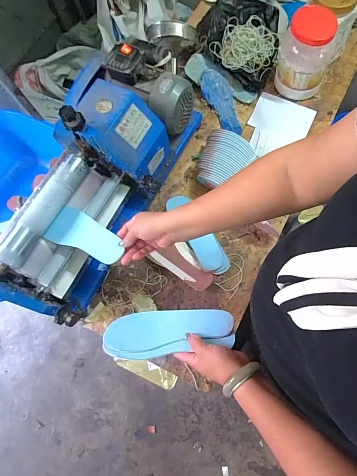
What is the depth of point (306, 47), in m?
0.74
